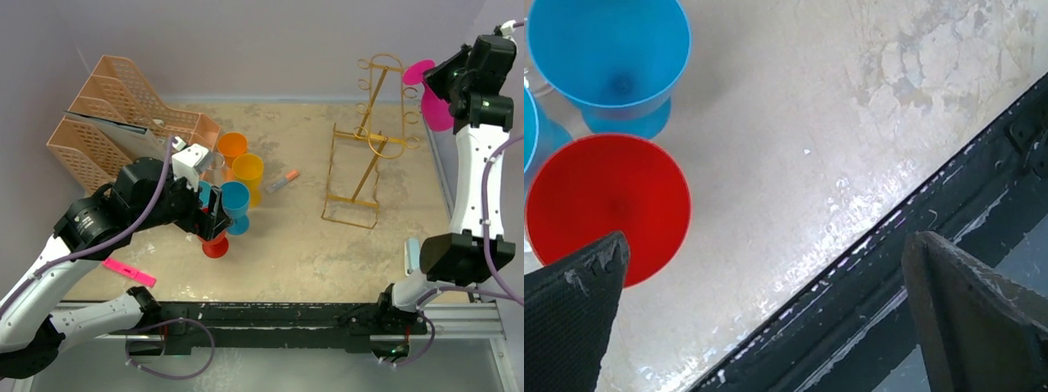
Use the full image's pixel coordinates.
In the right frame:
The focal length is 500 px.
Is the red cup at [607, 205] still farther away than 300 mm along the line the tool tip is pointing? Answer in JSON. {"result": false}
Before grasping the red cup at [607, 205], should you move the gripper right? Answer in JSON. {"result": false}
